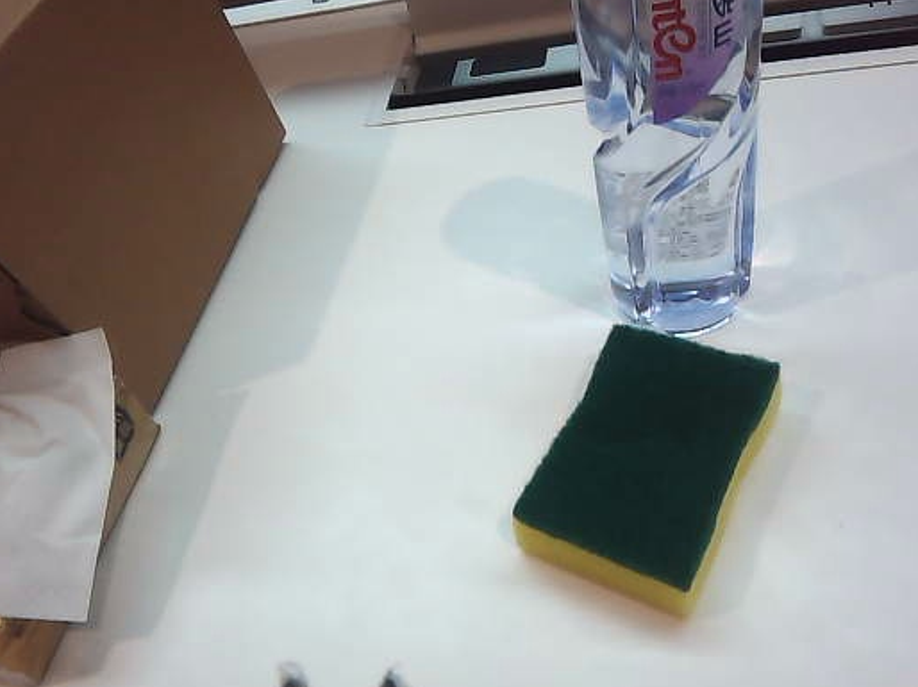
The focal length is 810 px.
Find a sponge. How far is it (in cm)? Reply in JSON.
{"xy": [652, 459], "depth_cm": 31.0}
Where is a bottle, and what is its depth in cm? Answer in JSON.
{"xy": [672, 120], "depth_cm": 28.2}
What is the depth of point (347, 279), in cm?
46.0
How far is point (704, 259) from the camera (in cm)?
33.9
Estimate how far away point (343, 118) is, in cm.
56.1
